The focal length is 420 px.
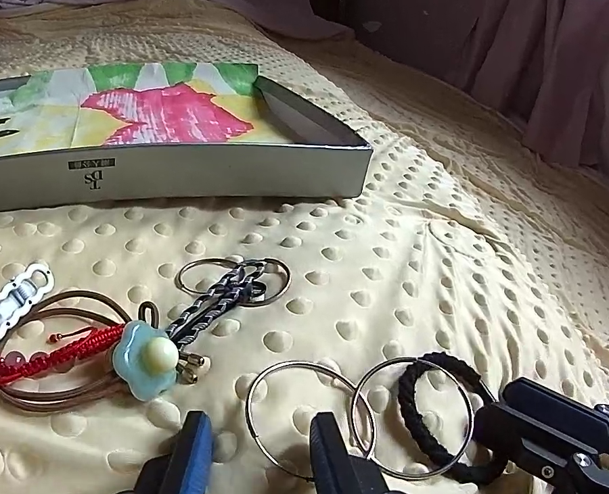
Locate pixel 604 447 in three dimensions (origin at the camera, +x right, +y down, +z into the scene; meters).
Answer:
(0.120, 0.070, 0.117)

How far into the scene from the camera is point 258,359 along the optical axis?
5.35 inches

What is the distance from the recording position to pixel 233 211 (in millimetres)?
233

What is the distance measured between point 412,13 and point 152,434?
154.8cm

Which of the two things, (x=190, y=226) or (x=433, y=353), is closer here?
(x=433, y=353)

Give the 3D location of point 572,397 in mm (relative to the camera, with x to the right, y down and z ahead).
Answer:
(137, 67, 167)

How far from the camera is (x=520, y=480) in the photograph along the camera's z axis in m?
0.123

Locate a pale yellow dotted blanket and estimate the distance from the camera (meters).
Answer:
[402,267], 0.208 meters

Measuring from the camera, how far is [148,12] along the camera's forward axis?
96.0 cm

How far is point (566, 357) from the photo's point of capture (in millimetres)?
189

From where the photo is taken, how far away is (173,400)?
0.375 ft

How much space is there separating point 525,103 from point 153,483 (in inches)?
42.42

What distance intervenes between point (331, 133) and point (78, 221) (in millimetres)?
191

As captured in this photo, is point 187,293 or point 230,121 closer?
point 187,293

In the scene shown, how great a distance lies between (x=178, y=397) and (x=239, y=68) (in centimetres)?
38.7

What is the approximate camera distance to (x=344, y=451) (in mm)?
91

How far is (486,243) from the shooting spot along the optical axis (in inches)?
10.82

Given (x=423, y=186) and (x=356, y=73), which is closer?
(x=423, y=186)

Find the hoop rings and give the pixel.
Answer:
(306, 415)
